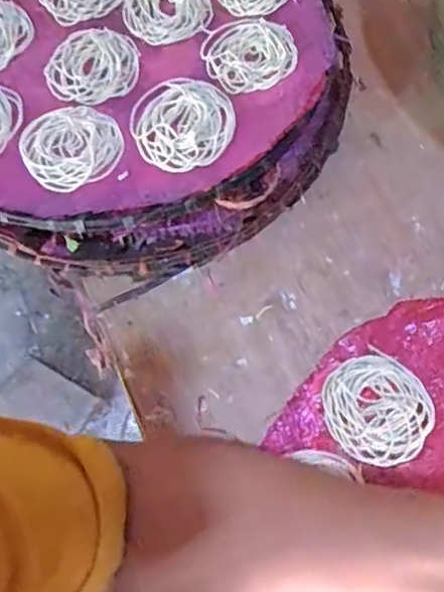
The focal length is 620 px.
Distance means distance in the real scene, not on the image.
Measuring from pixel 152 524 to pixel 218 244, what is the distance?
21.6 centimetres

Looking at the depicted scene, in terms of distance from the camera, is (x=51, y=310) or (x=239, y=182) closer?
(x=239, y=182)

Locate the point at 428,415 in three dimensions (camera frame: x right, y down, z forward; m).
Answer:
(0.150, 0.085, 0.450)

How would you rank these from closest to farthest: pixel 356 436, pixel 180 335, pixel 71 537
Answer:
pixel 71 537 → pixel 356 436 → pixel 180 335

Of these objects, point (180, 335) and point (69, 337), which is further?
point (69, 337)

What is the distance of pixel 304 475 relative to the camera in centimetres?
34.8

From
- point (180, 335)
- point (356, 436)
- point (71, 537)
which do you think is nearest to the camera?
point (71, 537)

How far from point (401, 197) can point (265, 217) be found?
0.439 feet

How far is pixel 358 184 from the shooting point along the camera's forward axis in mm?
532

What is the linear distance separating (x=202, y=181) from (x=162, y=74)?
111mm

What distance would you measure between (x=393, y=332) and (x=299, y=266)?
3.62 inches

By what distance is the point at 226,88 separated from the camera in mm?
477

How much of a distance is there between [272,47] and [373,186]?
0.493 feet

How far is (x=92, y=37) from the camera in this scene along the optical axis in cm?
50.4

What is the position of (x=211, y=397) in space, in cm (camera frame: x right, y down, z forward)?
(-0.6, 7.3, 47.8)

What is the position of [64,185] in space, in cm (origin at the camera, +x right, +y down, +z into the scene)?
(-11.4, -8.2, 45.7)

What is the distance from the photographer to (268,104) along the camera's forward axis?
46.9 cm

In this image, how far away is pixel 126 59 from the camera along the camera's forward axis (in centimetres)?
49.5

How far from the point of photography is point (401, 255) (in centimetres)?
50.5

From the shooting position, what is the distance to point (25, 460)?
1.046 feet

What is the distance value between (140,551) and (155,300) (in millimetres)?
216

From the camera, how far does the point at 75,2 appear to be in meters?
0.522

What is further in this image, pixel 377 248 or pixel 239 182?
pixel 377 248
